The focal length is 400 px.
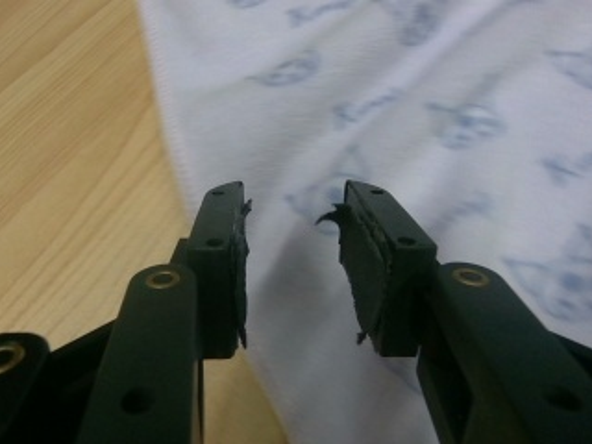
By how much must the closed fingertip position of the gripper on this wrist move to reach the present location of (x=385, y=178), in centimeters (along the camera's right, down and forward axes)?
(2.7, -1.6, 2.0)

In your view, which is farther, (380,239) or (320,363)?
(320,363)

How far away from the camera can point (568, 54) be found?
0.509 feet

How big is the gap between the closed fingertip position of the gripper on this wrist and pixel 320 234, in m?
0.02

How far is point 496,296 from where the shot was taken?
7.2cm

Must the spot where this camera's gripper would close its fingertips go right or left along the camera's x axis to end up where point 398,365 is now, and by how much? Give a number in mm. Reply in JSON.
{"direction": "right", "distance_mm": 28}

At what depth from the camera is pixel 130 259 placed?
0.14 meters

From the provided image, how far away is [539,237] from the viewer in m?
0.13

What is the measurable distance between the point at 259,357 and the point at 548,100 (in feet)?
0.44

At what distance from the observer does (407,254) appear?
7.9 cm

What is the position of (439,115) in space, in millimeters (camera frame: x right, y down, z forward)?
(51, -38, 148)

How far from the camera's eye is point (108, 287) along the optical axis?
0.13 metres

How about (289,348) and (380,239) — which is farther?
(289,348)

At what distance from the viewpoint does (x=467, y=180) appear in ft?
0.45

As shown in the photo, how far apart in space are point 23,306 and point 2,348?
0.293 ft

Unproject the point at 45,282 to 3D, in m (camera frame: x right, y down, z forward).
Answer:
(-0.088, 0.021, 0.134)

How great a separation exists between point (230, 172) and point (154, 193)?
29 mm

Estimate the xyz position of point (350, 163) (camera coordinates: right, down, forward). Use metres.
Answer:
(0.018, -0.020, 0.140)

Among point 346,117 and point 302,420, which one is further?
point 346,117

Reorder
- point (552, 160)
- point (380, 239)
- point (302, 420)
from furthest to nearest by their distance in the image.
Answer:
point (552, 160) → point (302, 420) → point (380, 239)

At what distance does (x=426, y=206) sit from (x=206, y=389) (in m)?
0.09

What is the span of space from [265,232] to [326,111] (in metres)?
0.05

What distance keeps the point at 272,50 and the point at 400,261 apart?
11.9 centimetres

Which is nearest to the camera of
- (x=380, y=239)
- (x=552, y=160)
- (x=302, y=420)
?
(x=380, y=239)

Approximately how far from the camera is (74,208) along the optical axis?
0.14 meters

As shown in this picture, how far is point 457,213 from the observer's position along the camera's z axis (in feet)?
0.41

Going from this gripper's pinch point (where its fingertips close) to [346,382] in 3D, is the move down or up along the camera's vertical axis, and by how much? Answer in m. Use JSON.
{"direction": "down", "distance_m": 0.045}
